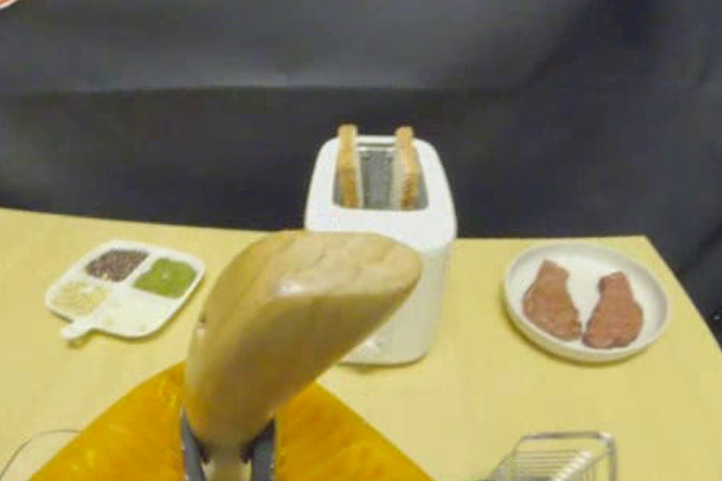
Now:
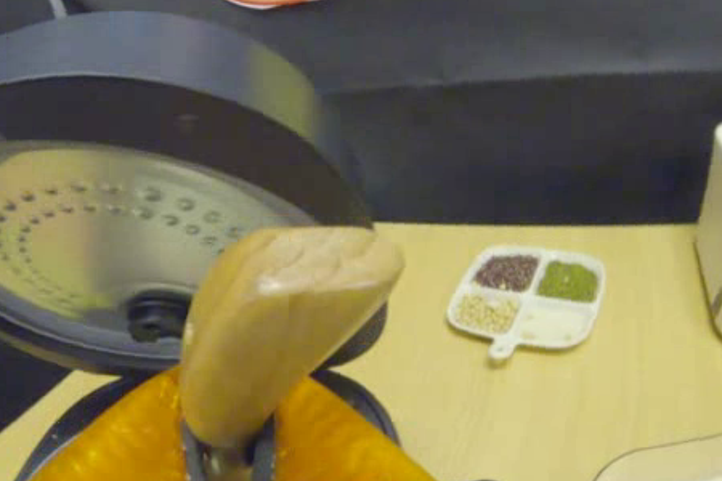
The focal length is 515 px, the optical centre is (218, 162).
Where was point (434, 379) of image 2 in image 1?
[15, 351]
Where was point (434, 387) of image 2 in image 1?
[10, 361]
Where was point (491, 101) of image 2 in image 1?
[138, 107]
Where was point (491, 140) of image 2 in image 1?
[139, 143]
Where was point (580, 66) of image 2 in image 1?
[225, 76]
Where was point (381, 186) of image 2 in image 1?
[46, 181]
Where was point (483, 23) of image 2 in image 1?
[134, 34]
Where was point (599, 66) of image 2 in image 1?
[245, 77]
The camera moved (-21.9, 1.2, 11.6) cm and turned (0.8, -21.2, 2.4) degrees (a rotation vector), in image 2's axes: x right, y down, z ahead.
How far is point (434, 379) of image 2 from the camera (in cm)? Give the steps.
Same point in image 1: (15, 351)
Lens distortion: too large to triangulate
Depth by eye ≈ 41.5 cm
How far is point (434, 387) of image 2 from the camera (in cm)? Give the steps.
Same point in image 1: (10, 361)
Lens distortion: too large to triangulate
Depth by eye ≈ 40.5 cm
